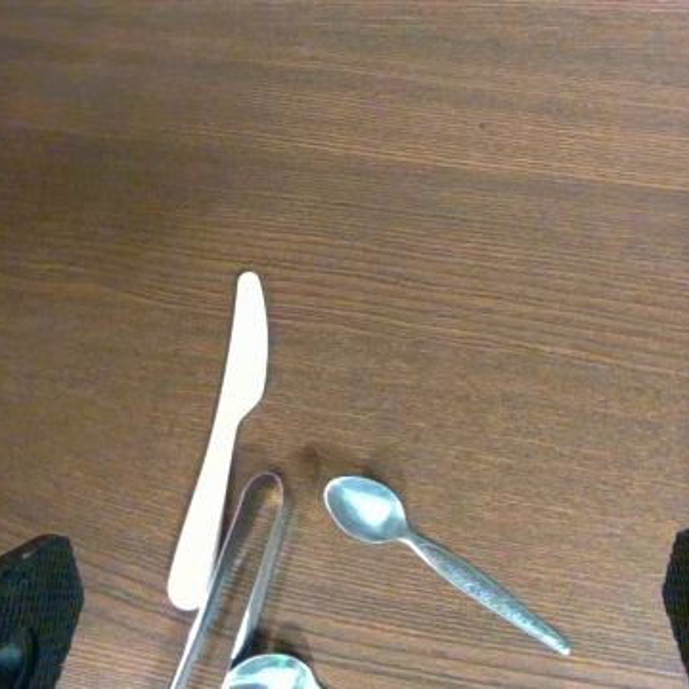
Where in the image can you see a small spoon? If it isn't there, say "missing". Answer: x=422, y=546
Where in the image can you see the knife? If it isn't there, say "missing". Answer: x=222, y=441
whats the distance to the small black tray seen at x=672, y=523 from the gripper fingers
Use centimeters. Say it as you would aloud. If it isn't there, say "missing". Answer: missing
